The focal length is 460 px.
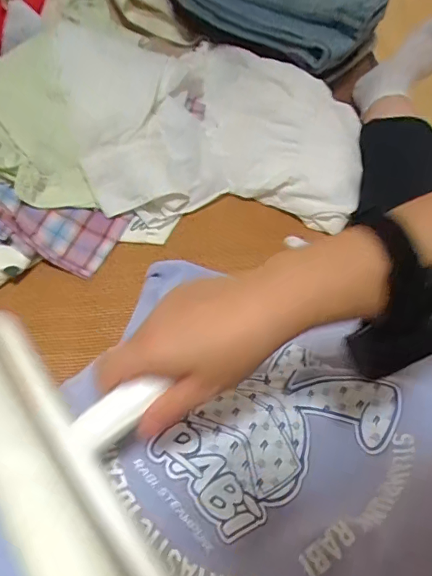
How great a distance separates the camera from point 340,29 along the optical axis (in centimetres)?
75.1

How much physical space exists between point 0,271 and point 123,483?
38.7 centimetres

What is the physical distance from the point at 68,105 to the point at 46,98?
3.4 centimetres

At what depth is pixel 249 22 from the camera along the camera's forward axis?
785 millimetres

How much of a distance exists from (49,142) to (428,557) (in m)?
0.637

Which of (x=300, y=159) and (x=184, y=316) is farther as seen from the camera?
(x=300, y=159)

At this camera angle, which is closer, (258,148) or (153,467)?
(153,467)

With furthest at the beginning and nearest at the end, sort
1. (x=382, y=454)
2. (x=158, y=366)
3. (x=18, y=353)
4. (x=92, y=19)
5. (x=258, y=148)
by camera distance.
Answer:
(x=92, y=19), (x=258, y=148), (x=382, y=454), (x=18, y=353), (x=158, y=366)

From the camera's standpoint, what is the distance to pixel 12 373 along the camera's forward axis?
0.310 meters

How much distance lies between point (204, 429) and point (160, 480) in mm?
50

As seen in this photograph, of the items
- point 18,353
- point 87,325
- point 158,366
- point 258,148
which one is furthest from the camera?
point 258,148

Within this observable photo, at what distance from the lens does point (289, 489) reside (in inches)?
13.99

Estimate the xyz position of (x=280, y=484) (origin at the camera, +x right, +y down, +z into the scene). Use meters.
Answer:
(0.050, 0.153, 0.356)

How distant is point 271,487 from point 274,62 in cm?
68.3

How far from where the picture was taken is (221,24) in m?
0.809

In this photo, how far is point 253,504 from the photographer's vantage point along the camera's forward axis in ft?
1.126

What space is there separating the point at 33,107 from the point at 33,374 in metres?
0.478

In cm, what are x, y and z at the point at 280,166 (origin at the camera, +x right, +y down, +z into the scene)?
(9.6, -18.0, 67.7)

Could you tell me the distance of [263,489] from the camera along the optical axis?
350mm

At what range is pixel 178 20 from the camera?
86.0 cm

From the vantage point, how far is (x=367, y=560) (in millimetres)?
295

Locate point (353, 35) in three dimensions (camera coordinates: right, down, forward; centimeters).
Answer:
(23.0, -42.2, 76.3)

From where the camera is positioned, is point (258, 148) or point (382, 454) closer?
point (382, 454)
